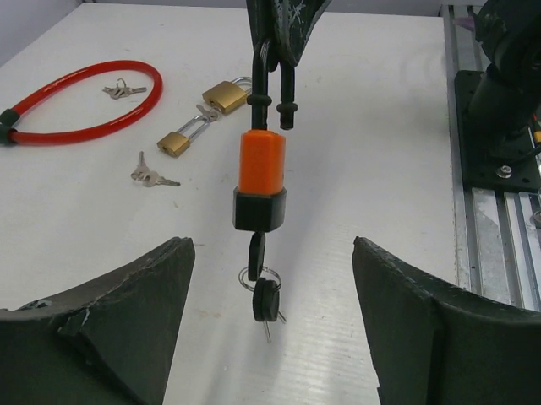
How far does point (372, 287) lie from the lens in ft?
0.389

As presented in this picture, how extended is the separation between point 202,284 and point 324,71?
0.343 m

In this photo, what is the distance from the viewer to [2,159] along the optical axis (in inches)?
16.26

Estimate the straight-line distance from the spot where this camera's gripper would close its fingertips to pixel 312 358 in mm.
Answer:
145

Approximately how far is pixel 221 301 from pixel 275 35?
215 mm

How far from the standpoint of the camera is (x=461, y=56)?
0.468 m

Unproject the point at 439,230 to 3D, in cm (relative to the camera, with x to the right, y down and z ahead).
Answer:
(15.7, 2.3, 30.7)

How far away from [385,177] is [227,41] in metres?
0.361

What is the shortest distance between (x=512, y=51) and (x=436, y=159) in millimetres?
115

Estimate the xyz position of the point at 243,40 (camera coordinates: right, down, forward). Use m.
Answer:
(-0.045, -0.270, 0.538)

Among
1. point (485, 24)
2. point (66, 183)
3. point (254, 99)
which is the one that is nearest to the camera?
point (254, 99)

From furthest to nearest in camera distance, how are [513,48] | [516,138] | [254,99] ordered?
1. [516,138]
2. [513,48]
3. [254,99]

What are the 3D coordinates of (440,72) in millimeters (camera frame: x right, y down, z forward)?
(232, -183, 449)

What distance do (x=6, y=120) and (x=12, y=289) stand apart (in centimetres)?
25.8

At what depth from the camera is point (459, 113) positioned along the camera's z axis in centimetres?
39.2

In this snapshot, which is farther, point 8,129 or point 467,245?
point 8,129

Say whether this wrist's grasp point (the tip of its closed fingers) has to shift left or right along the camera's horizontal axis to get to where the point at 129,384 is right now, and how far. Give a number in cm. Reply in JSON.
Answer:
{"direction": "left", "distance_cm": 3.8}

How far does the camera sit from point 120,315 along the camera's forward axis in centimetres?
8.2

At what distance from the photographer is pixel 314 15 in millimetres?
151

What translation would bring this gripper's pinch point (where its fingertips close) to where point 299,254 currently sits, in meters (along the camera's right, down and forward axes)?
(0.026, 0.026, 0.154)

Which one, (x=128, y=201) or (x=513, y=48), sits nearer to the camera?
(x=513, y=48)

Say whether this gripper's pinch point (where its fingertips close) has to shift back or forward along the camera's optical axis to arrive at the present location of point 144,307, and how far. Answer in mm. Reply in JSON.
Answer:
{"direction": "back", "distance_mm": 52}

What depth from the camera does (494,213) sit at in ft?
1.039

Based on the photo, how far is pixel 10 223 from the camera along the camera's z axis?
0.351 metres

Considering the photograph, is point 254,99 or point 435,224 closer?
point 254,99

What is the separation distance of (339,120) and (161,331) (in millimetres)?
351

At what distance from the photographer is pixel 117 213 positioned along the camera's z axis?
1.139 feet
